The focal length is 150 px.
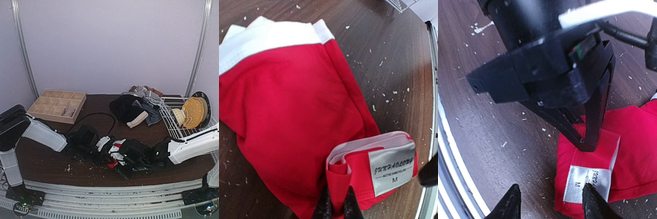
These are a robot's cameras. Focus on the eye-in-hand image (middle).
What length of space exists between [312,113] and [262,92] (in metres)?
0.033

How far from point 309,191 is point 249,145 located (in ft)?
0.144

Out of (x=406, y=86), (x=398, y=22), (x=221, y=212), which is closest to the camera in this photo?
(x=221, y=212)

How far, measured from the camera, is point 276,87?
3.40 inches

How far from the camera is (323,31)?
0.399 ft

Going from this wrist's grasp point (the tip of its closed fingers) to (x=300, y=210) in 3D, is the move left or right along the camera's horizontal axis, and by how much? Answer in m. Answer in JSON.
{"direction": "left", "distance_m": 0.025}

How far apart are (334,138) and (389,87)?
110mm

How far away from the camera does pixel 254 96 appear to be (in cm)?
7.8

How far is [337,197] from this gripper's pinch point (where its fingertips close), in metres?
0.023

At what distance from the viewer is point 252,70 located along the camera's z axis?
0.081m

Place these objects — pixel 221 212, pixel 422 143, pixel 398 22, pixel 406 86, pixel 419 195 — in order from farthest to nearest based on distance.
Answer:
pixel 398 22 > pixel 406 86 > pixel 422 143 > pixel 419 195 > pixel 221 212

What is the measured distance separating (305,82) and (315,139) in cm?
3.7

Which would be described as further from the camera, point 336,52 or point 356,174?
point 336,52

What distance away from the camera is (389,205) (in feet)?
0.395

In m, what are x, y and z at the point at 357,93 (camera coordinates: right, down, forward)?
(0.024, -0.013, 0.122)

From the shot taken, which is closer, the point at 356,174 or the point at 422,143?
the point at 356,174

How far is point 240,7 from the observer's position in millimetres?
124

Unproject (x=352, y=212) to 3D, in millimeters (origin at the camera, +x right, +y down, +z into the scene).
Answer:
(11, 49, 61)

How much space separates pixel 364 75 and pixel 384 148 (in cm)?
9.2

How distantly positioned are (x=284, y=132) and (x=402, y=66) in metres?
0.196

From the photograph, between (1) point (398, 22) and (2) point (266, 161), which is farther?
(1) point (398, 22)

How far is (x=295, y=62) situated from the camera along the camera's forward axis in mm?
98

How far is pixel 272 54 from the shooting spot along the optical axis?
0.290ft

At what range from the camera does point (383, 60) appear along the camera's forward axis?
0.612 feet

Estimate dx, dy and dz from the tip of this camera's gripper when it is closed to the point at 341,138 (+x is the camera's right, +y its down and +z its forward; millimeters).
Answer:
(3, -36, 11)

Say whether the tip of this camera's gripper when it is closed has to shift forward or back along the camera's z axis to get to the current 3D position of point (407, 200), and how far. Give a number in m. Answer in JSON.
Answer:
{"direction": "forward", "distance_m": 0.039}

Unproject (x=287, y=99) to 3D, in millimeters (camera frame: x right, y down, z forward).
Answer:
(-24, -6, 89)
